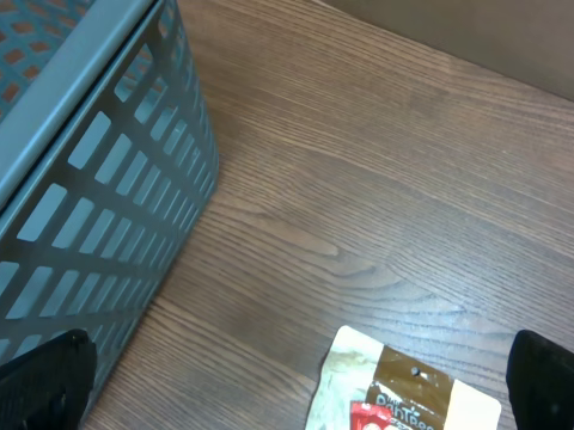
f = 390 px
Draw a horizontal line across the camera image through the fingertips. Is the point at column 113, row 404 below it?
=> Yes.
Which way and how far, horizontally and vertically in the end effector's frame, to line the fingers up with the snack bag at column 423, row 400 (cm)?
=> You'd move 11.3cm to the right and 22.5cm down.
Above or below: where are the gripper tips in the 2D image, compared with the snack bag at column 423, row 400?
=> In the 2D image, the gripper tips are above the snack bag at column 423, row 400.
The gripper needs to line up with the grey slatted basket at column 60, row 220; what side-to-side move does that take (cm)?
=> 10.7cm to the left.
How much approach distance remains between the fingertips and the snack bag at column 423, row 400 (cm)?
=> 16.4cm from the fingertips.
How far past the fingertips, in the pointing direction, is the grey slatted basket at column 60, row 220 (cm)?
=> The grey slatted basket at column 60, row 220 is 8.5cm ahead.
